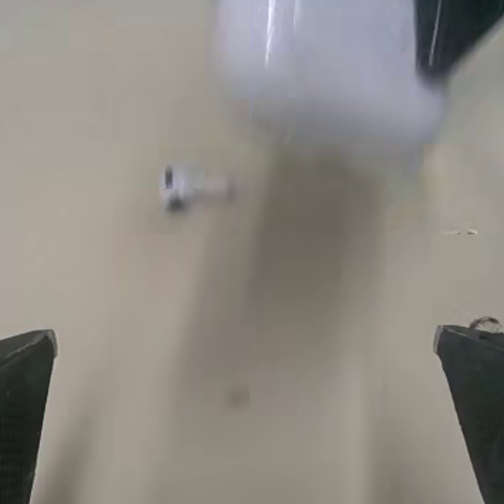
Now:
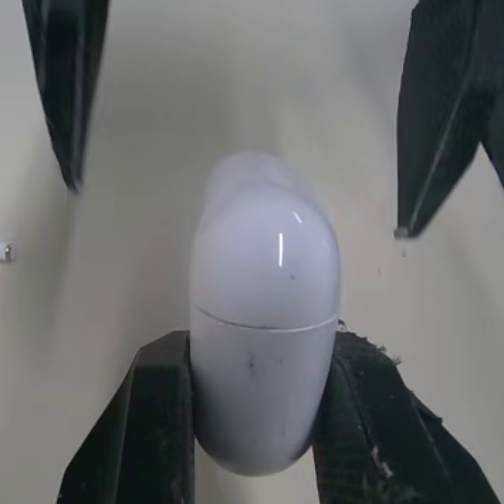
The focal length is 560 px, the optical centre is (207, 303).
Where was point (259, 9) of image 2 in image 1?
hidden
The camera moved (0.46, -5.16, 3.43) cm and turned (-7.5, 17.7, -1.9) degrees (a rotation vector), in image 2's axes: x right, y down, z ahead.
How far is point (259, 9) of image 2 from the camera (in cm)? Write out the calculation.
Same point in image 1: hidden, so can't triangulate
Estimated depth: about 32.7 cm
